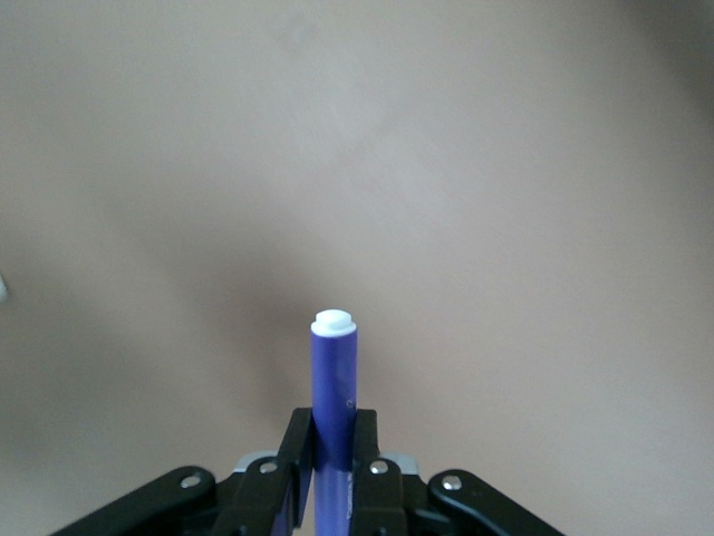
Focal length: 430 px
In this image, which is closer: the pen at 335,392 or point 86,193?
pen at 335,392

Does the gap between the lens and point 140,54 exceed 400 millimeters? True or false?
False

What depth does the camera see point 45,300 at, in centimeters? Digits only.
34.1

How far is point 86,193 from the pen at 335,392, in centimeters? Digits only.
29.3

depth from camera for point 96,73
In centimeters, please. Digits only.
31.9

